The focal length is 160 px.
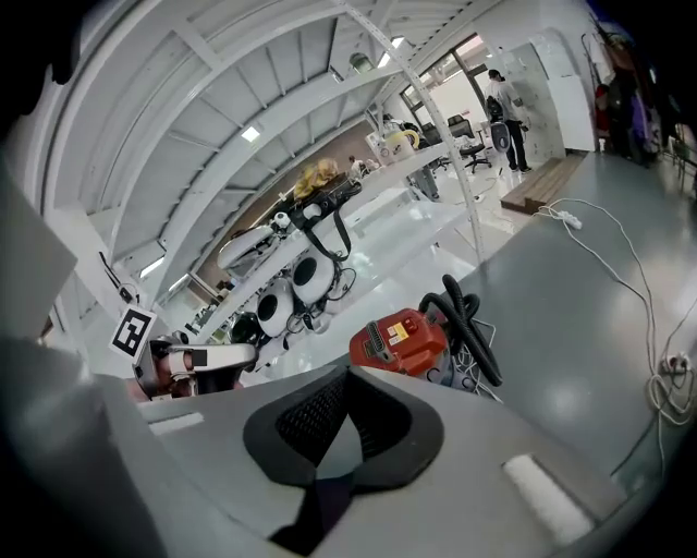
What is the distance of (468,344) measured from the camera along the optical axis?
39.0cm

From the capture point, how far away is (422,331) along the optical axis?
42.5 cm

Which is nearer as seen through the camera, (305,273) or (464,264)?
(305,273)

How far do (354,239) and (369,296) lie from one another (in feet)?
1.750

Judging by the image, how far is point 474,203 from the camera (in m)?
0.718

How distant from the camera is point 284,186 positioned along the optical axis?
14.722ft

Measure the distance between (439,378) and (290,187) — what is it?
5.618 meters

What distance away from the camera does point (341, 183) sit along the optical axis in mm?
644

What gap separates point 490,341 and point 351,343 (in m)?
0.647

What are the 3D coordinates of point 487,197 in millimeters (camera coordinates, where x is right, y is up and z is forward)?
(1894, 1167, 1699)

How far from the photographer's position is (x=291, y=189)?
178.78 inches

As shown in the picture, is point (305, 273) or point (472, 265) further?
point (472, 265)

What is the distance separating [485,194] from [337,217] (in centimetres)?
250.0

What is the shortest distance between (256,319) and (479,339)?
1.446 meters

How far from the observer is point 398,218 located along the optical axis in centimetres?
116.0

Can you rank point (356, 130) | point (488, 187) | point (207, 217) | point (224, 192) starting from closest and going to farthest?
point (224, 192), point (207, 217), point (488, 187), point (356, 130)

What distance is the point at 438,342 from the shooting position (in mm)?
406

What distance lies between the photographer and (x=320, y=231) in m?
0.667

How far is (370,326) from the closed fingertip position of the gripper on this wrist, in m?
0.398

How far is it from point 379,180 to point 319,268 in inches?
20.38

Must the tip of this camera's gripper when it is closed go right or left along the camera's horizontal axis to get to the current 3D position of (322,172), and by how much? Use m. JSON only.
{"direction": "left", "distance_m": 0.100}

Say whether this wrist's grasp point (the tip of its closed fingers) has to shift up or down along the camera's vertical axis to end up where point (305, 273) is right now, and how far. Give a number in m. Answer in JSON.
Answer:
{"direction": "up", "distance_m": 0.110}

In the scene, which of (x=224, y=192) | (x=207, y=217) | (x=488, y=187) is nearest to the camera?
(x=224, y=192)

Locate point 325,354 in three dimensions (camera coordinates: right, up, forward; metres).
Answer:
(-0.193, -0.593, 1.298)

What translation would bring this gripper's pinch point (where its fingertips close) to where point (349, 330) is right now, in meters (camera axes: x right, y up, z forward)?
(0.013, -0.340, 1.227)

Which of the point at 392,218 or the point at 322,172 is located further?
the point at 392,218

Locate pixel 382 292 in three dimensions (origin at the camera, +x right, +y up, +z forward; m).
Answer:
(0.302, -0.082, 1.422)
